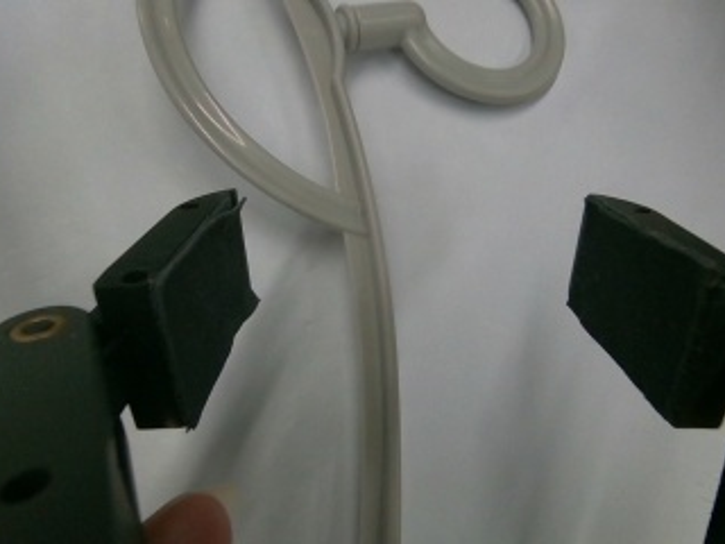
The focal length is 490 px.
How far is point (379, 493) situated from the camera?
0.121 metres

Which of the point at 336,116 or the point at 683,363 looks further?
the point at 336,116

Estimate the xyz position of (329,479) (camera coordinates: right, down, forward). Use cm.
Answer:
(-0.8, 5.2, 12.3)

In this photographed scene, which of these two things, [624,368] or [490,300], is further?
[490,300]

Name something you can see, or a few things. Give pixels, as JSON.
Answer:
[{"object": "hanger", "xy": [361, 261]}]

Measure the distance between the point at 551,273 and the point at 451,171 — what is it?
4.3 cm

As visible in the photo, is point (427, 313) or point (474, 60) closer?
point (427, 313)

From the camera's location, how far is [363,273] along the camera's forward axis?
133mm

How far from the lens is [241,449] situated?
0.399 feet

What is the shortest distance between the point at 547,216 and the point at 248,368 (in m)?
0.100

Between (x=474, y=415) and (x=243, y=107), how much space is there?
0.357 feet

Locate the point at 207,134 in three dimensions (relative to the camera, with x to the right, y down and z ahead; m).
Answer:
(-0.038, -0.034, 0.124)

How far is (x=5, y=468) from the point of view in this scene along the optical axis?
51mm

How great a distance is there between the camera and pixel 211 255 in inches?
3.41

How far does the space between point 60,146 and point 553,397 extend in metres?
0.151

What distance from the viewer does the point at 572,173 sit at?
157 mm

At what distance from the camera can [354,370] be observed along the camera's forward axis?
0.428ft

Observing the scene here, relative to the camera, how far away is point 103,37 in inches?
5.59
